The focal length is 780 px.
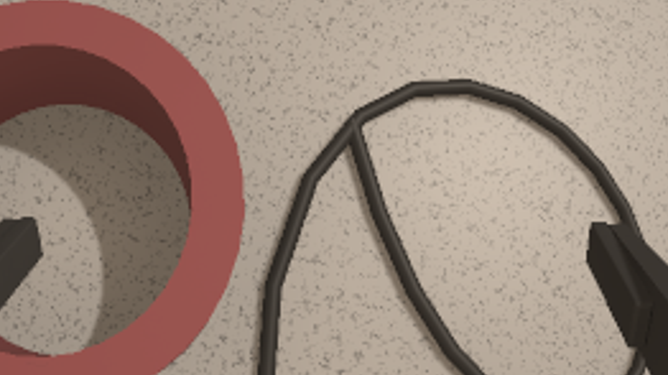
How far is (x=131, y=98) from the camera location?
0.676ft

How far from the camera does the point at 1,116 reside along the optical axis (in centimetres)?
21.8

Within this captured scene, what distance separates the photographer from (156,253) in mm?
225

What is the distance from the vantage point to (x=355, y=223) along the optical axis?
0.24 meters

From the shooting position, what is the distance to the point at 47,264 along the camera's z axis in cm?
21.8
